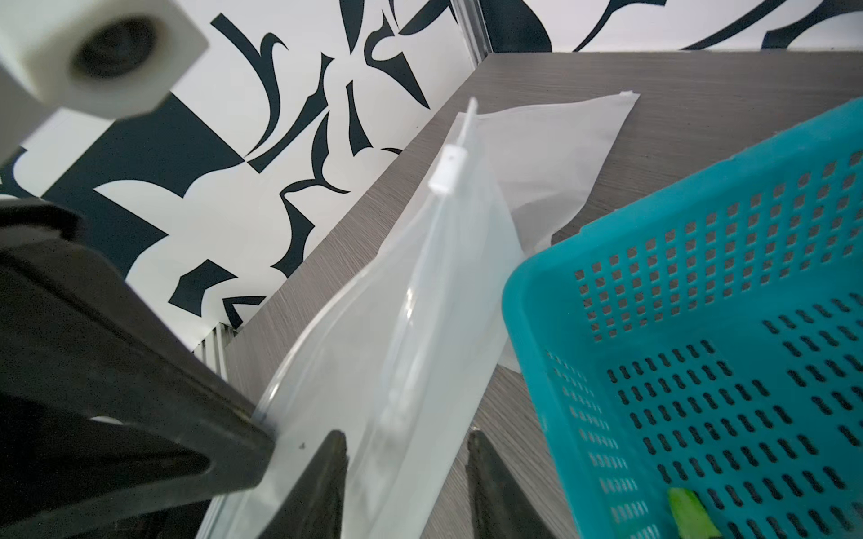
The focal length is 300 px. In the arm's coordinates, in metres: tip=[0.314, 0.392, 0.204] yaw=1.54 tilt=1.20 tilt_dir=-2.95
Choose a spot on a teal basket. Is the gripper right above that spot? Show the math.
Teal basket: at (684, 322)
Where the gripper would land: (542, 496)
Offset right in the picture ≈ 0.126 m
Offset up in the picture ≈ 0.093 m
Picture right, in the arm's axes = (cos(yaw), sin(yaw)) = (cos(1.54), sin(1.54)) = (0.031, 1.000)
Picture up, in the arm's axes = (-sin(yaw), cos(yaw)) = (-1.000, 0.031)
Move = offset right × picture right + offset up × picture up = 0.126 × (0.031, 1.000) + 0.093 × (-1.000, 0.031) = (-0.089, 0.129) m
Goal = tip + move = (0.314, 0.392) + (-0.089, 0.129) = (0.225, 0.521) m
Distance to move = √((-0.089)² + 0.129²) = 0.157 m
Lined up (within 0.02 m)? 0.157 ≥ 0.02, so no
